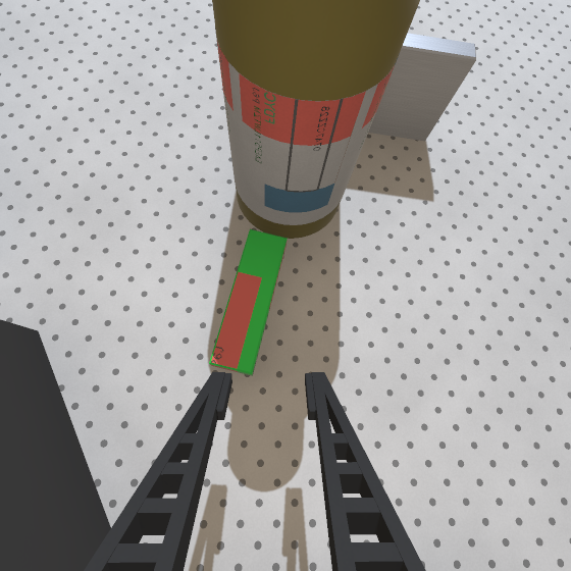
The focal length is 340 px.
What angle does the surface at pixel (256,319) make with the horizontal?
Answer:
0 deg
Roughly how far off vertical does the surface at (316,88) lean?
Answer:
0 deg
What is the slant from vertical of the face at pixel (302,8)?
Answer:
29 deg
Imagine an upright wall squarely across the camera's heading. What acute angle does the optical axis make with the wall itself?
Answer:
19 deg
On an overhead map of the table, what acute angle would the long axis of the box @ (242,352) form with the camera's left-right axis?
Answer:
77 deg
